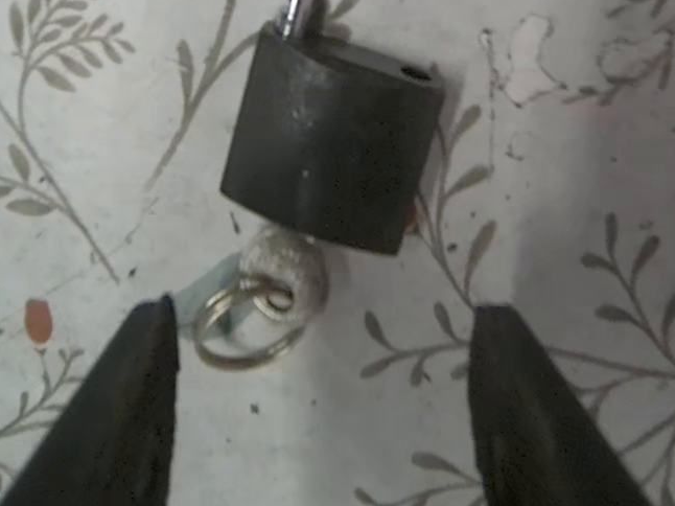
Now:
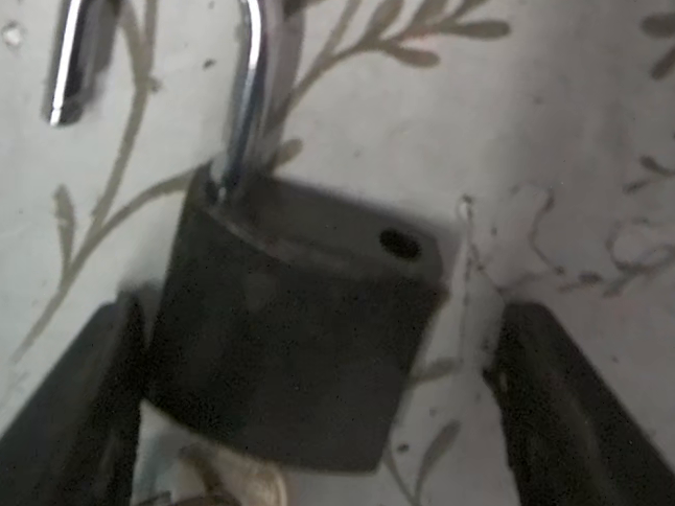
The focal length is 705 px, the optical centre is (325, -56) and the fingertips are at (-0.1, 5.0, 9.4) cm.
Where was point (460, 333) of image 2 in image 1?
[490, 144]
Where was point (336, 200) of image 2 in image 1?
[384, 39]
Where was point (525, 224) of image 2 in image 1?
[532, 49]
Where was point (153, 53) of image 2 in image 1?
out of view
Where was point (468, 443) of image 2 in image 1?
[503, 241]
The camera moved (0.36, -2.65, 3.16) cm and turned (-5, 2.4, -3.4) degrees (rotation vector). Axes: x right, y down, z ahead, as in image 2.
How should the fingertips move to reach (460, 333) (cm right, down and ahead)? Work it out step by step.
In image 1: (490, 144)
Lens distortion: small
Without the rotation = (490, 144) rotated by (5, -2.4, 3.4) degrees = (446, 86)
Disparity in y = 86 - 333 = -247 px
Pixels from centre = 86 - (-56) = 142 px
Depth = (focal length · move down - pixels from centre · move ahead) / disparity = (705 · (-2.65) - 142 · 3.16) / (-247) = (-1868.25 - 448.72) / (-247) = -2316.97 / (-247) = 9.4 cm
Right of the camera ≈ 1.8 cm
Down from the camera ≈ 4.9 cm
From the fingertips = (right, down, depth) - fingertips = (1.8, 4.9, 9.4) - (-0.1, 5.0, 9.4) = (1.9, -0.1, 0.0) cm
Would closing now pinch that exact spot? yes
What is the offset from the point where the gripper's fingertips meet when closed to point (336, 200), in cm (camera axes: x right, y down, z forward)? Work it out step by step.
In image 1: (384, 39)
Lens distortion: small
Without the rotation = (384, 39) rotated by (5, -2.4, 3.4) degrees = (350, -21)
Disparity in y = -21 - 200 = -221 px
Pixels from centre = -21 - (-56) = 35 px
Depth = (focal length · move down - pixels from centre · move ahead) / disparity = (705 · (-2.65) - 35 · 3.16) / (-221) = (-1868.25 - 110.6) / (-221) = -1978.85 / (-221) = 9.0 cm
Right of the camera ≈ 0.2 cm
Down from the camera ≈ 3.1 cm
From the fingertips = (right, down, depth) - fingertips = (0.2, 3.1, 9.0) - (-0.1, 5.0, 9.4) = (0.3, -1.9, -0.4) cm
Would closing now pinch that exact spot? no
